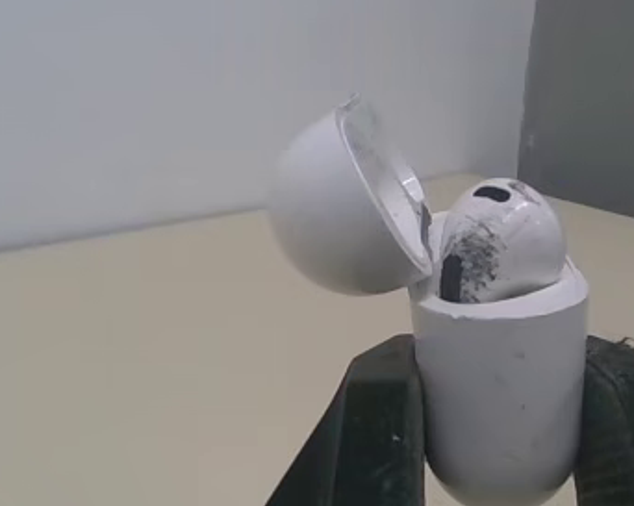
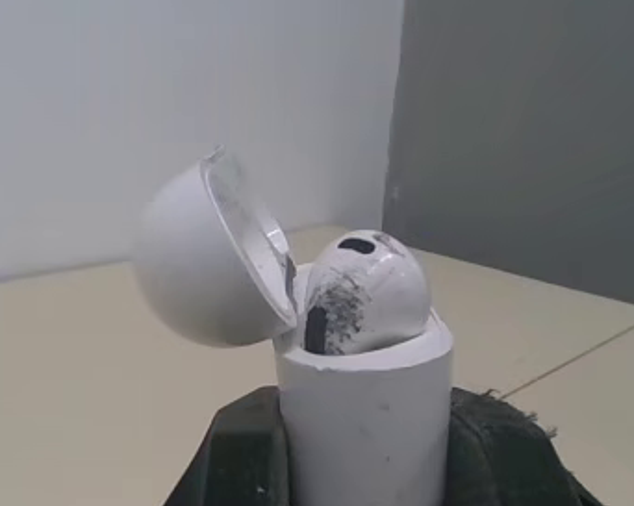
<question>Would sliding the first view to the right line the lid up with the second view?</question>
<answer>no</answer>
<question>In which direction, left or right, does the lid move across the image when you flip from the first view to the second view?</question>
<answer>left</answer>
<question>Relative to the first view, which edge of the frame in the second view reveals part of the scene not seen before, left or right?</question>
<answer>right</answer>
